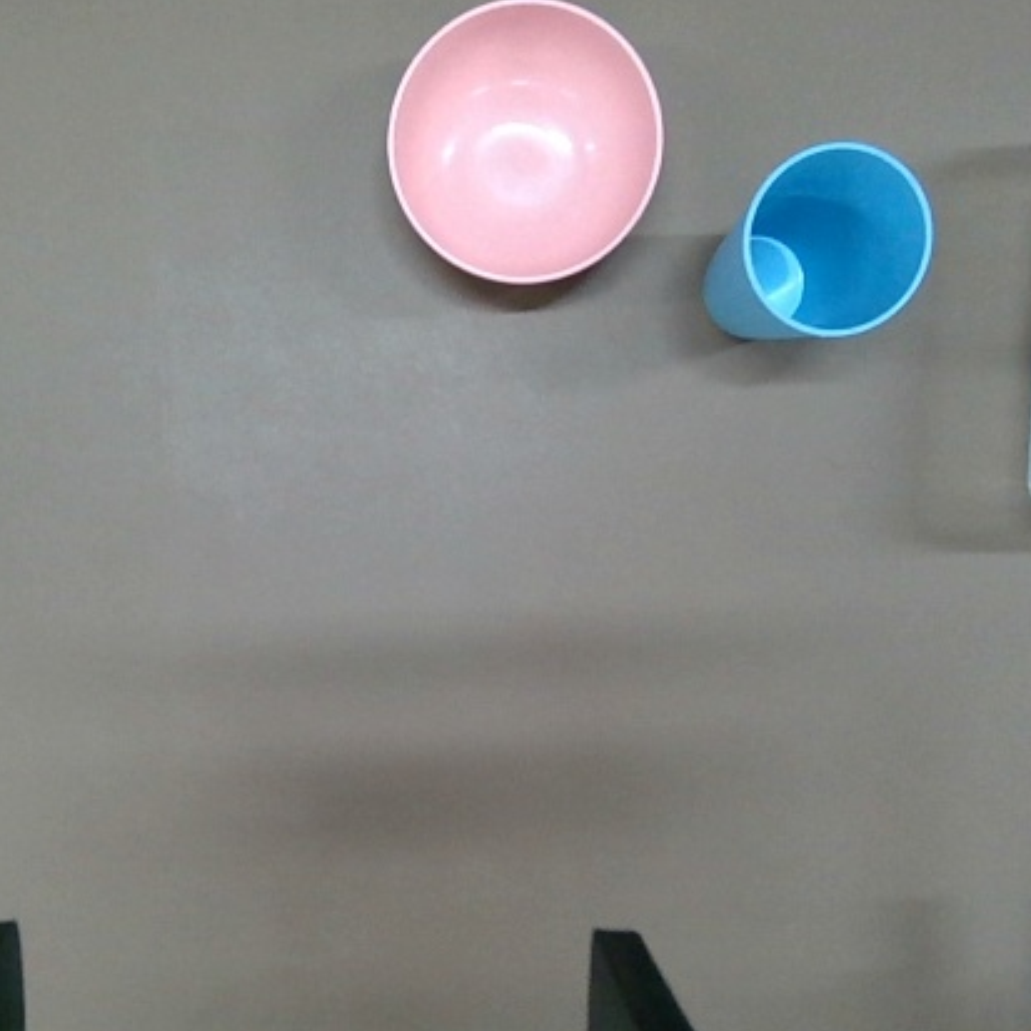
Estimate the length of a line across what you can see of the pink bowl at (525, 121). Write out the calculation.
Physical span ≈ 13.2 cm
Edge pixels: (427, 239), (625, 41)
Span in pixels = √((625 - 427)² + (239 - 41)²) = 280 px
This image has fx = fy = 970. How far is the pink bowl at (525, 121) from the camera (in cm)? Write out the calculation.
Depth = focal length · physical span / span in pixels = 970 · 13.2 / 280 = 45.7 cm
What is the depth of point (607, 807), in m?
0.56
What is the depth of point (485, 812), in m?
0.57
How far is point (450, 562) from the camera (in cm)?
55.1
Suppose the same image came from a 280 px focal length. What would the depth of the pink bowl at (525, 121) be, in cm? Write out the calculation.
Depth = focal length · physical span / span in pixels = 280 · 13.2 / 280 = 13.2 cm
